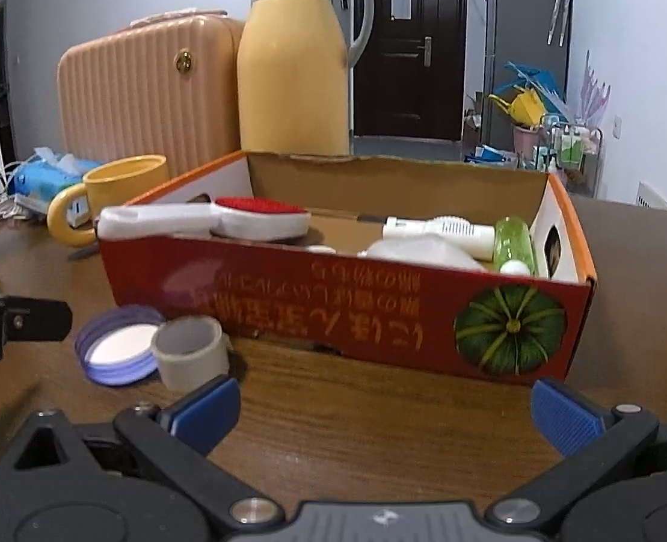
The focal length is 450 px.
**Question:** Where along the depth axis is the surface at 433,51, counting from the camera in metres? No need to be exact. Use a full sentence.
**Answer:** In camera coordinates, the surface at 433,51 has a depth of 4.1 meters.

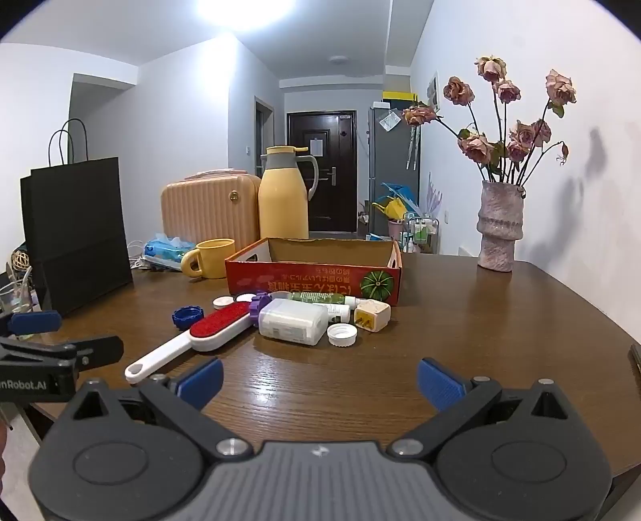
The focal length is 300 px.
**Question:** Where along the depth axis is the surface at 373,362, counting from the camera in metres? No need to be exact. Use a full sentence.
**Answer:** In camera coordinates, the surface at 373,362 has a depth of 0.4 meters.

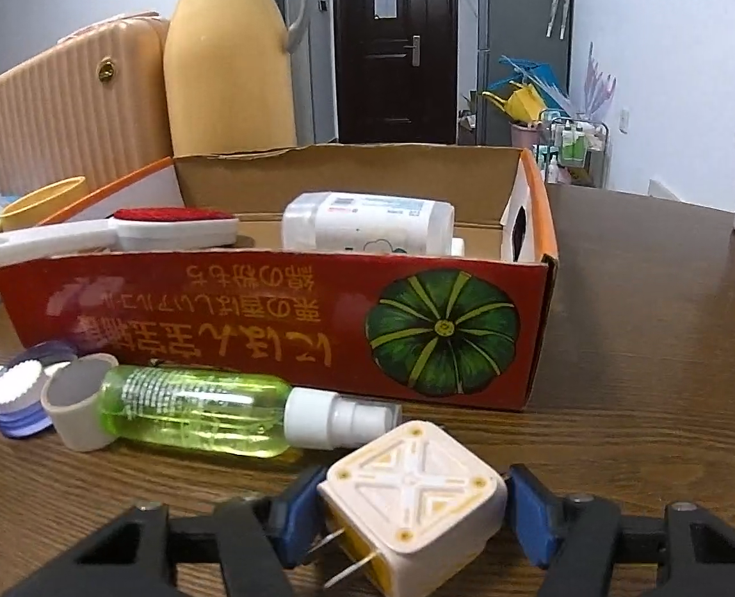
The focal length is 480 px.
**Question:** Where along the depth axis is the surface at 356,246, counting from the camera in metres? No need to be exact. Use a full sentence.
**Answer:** In camera coordinates, the surface at 356,246 has a depth of 0.2 meters.

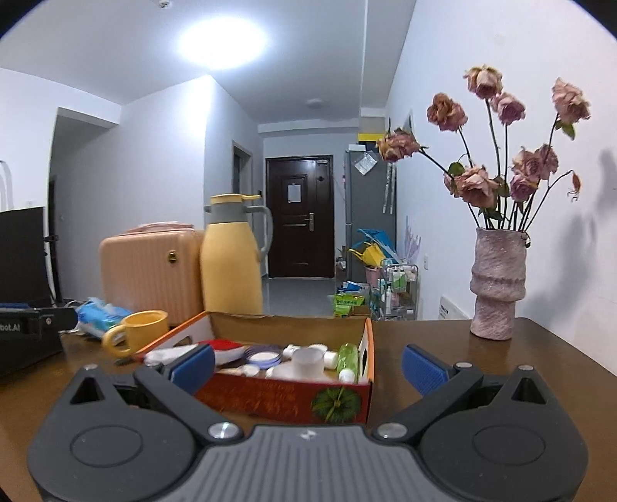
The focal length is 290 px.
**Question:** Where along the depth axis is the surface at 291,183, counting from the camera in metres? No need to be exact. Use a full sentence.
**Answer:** In camera coordinates, the surface at 291,183 has a depth of 4.7 meters.

